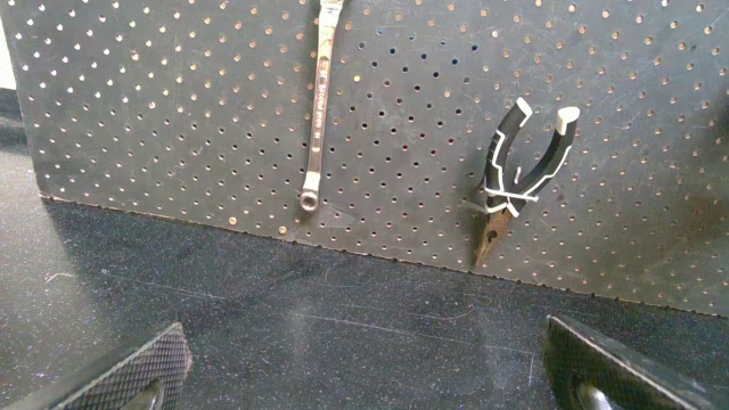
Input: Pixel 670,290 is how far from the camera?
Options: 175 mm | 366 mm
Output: 366 mm
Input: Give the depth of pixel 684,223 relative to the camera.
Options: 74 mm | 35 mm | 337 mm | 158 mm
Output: 337 mm
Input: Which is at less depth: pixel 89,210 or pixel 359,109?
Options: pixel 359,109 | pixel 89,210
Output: pixel 359,109
